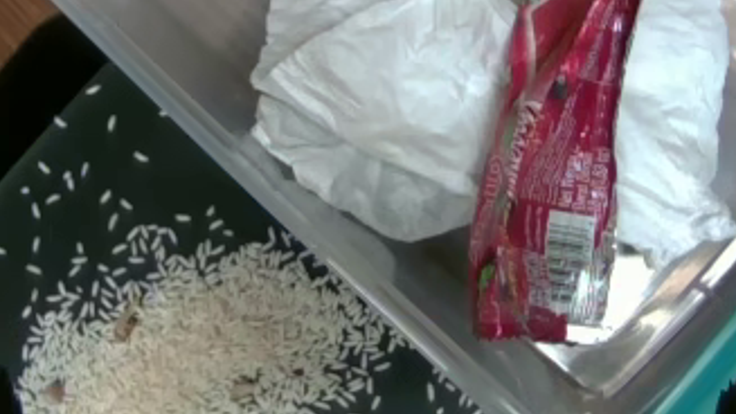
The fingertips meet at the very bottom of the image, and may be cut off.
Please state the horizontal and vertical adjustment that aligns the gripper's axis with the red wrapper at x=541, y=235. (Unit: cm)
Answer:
Shift 5.6cm to the right and 5.9cm down.
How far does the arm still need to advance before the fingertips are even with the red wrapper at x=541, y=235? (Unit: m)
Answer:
Something like 0.131m.
